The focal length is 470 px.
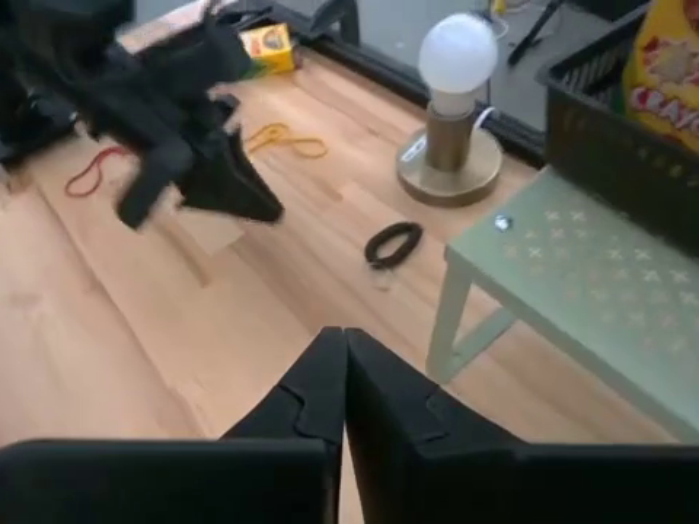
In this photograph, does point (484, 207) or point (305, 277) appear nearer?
point (305, 277)

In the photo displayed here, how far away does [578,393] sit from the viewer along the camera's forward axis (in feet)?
1.109

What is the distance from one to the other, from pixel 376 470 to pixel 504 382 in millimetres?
296

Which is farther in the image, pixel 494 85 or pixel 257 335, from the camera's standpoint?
pixel 494 85

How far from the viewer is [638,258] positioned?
0.220 meters

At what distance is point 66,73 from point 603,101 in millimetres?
306

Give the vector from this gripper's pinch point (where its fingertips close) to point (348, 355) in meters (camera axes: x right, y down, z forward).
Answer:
(0.000, -0.002, -0.022)

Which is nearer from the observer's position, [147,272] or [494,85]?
[147,272]

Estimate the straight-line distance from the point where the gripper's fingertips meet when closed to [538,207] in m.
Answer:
0.168

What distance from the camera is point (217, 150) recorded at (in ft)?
1.044

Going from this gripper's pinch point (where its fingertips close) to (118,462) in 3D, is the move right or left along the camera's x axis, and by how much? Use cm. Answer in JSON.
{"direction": "left", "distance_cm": 1.7}

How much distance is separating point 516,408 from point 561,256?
15.2cm

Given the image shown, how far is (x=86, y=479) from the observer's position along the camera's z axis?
32 mm

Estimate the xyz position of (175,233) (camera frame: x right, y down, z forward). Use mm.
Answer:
(-173, -28, 452)

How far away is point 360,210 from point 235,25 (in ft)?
1.329

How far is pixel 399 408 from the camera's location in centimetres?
6.8

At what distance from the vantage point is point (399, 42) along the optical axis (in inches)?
89.68

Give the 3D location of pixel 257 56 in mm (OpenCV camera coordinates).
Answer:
(-119, -263, 591)

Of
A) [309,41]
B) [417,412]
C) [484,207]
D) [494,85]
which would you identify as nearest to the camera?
[417,412]

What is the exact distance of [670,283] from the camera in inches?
8.31

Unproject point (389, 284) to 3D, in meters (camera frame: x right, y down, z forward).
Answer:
(0.033, 0.019, 0.402)

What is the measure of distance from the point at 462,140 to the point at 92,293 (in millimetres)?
362

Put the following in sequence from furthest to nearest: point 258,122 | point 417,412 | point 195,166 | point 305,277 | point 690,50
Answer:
point 258,122 > point 305,277 > point 195,166 > point 690,50 > point 417,412

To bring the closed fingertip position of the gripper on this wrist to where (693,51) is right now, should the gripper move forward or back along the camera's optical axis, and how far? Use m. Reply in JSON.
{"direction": "forward", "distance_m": 0.095}

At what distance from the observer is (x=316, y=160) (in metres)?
0.502

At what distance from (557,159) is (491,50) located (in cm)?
16.0

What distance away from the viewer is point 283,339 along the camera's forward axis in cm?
37.5
